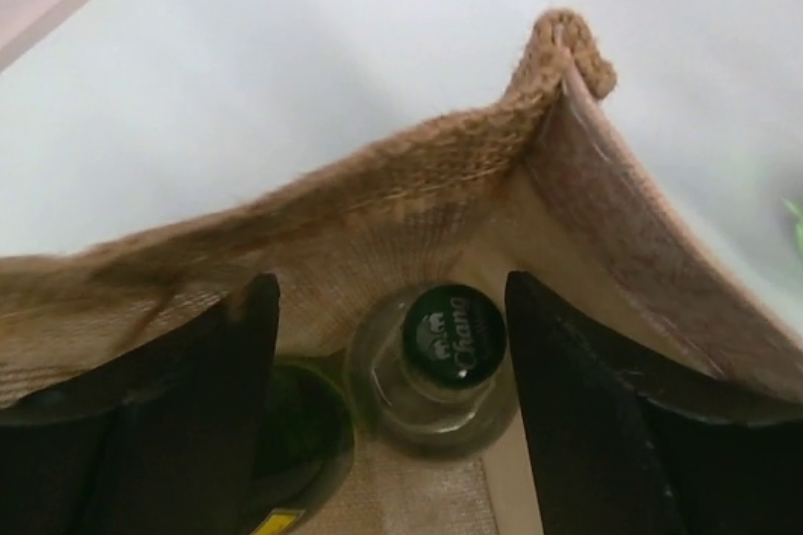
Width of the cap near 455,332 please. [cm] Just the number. 2.7
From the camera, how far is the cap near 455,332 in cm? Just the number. 15.0
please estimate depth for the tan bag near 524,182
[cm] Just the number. 10.5
